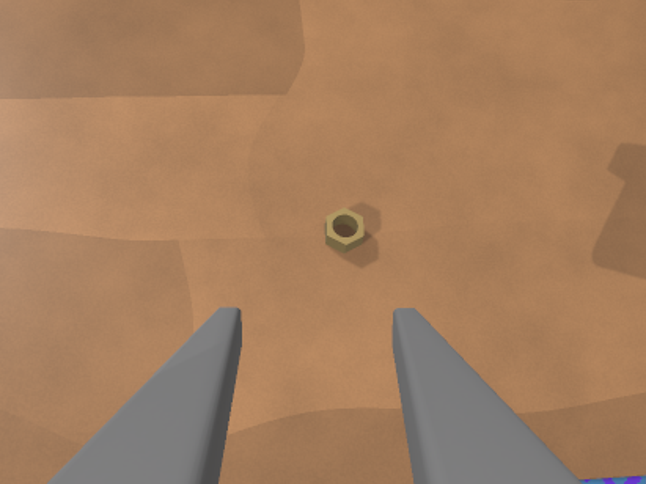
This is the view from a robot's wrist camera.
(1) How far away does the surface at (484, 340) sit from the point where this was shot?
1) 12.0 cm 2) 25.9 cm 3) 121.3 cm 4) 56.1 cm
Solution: 2)
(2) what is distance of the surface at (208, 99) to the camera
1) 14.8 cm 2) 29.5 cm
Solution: 2)
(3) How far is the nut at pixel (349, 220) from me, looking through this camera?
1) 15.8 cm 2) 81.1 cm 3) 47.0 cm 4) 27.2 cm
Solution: 4)
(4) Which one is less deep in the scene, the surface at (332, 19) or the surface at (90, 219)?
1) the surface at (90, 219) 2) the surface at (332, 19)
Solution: 1)
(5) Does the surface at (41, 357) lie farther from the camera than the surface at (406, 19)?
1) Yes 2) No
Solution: 2)
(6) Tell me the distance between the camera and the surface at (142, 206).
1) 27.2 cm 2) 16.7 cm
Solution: 1)
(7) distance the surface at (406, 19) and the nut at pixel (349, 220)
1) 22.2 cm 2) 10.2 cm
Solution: 2)
